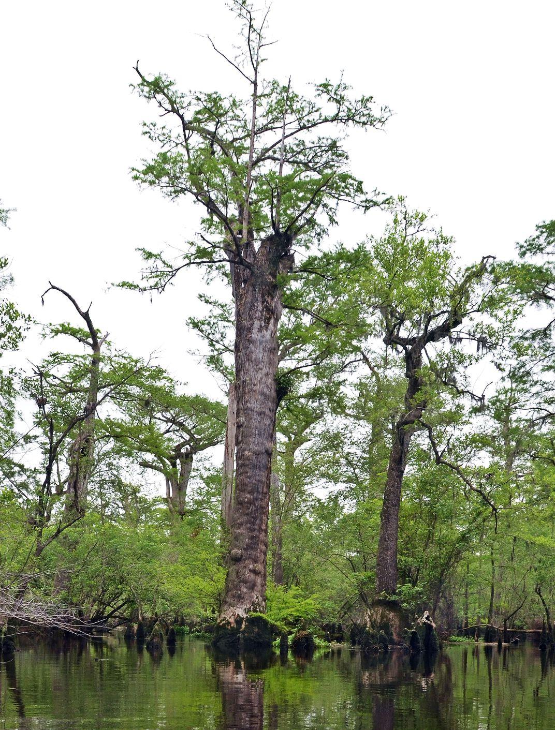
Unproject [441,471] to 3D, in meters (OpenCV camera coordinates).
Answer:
(4.89, 3.16, 22.50)

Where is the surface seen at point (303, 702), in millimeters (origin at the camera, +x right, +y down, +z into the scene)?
(264, 3407, 7617)

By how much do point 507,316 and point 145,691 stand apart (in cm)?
1618

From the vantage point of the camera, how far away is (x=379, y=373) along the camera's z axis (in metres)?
31.4

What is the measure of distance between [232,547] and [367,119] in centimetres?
1091

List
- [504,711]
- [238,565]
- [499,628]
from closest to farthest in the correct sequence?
[504,711]
[238,565]
[499,628]

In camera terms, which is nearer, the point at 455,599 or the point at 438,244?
the point at 438,244

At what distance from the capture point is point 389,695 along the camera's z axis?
875 centimetres

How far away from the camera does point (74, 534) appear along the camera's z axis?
1805 cm

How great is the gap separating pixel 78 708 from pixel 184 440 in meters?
28.5

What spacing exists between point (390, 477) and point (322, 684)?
12.0 metres

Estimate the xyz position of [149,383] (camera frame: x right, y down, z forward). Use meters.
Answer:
(-4.65, 0.68, 27.48)

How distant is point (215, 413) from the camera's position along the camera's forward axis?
33250 mm

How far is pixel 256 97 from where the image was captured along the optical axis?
1873 centimetres

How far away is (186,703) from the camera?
721 cm

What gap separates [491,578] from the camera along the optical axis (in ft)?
104

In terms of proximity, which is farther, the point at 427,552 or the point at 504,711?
the point at 427,552

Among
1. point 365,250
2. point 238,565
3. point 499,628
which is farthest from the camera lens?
point 499,628

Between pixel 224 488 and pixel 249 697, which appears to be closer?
pixel 249 697

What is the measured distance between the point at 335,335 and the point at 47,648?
35.3 feet

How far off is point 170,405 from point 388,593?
13229mm

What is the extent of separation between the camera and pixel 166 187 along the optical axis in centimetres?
1827

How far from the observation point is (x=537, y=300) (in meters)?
21.5
